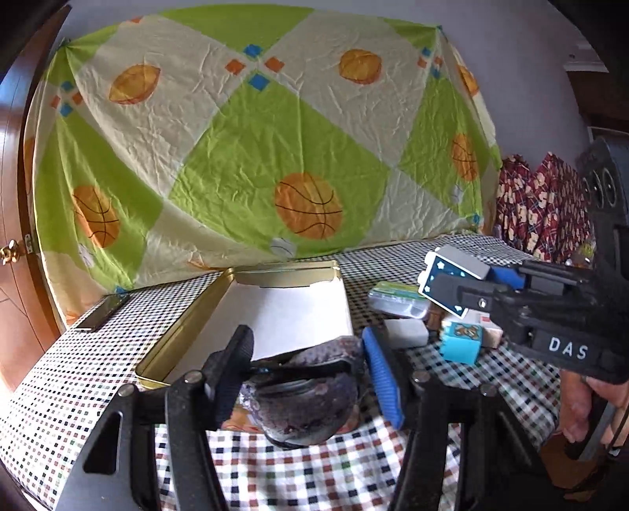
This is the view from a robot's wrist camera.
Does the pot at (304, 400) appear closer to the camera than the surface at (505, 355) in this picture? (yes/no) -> yes
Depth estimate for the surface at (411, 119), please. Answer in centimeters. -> 51.8
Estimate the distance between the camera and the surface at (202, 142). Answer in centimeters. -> 41.5
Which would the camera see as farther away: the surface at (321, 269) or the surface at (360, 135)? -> surface at (360, 135)
